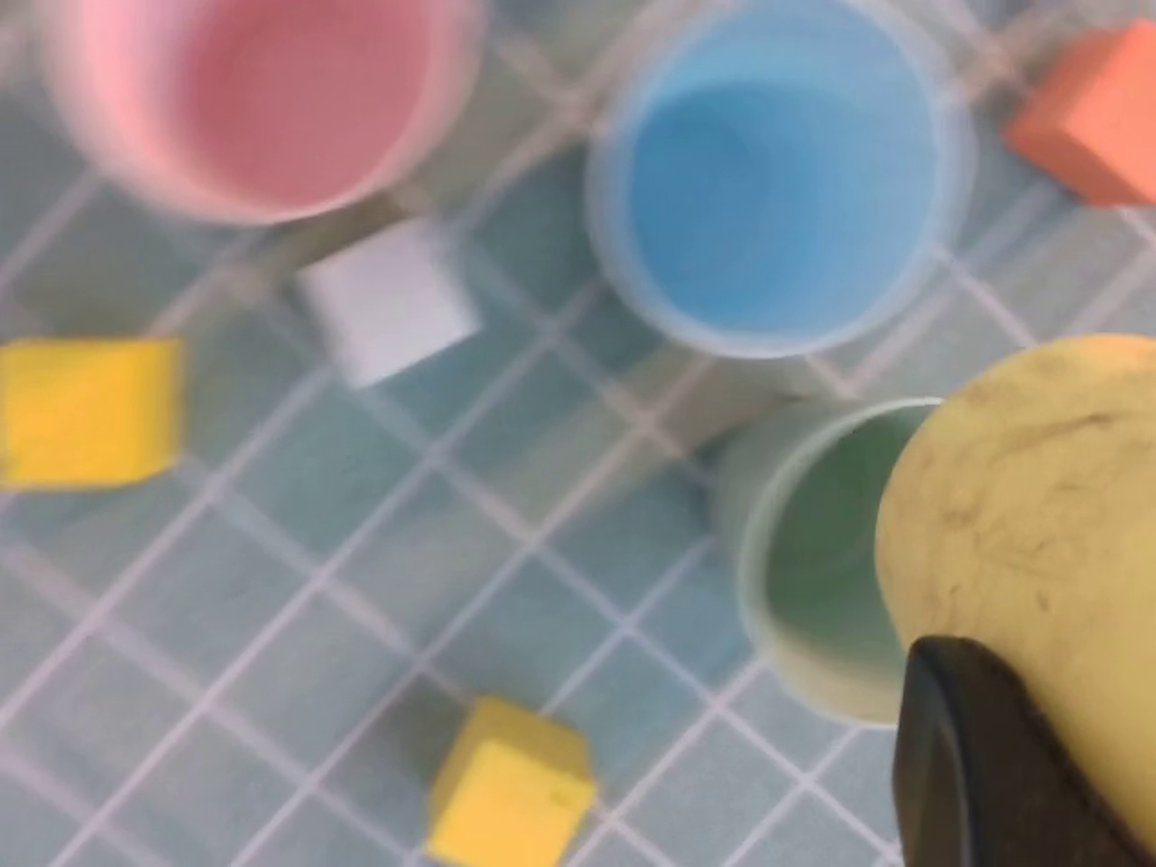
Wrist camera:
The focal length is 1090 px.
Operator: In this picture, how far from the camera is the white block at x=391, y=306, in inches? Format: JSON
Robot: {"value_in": 11}
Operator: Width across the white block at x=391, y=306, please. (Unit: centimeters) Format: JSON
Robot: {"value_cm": 4}
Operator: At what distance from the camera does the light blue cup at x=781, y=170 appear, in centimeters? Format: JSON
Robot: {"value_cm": 31}
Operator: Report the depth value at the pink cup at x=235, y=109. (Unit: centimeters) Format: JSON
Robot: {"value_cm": 31}
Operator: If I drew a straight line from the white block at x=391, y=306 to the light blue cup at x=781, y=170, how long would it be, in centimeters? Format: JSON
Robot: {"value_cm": 12}
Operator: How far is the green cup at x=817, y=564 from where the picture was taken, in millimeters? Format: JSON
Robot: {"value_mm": 326}
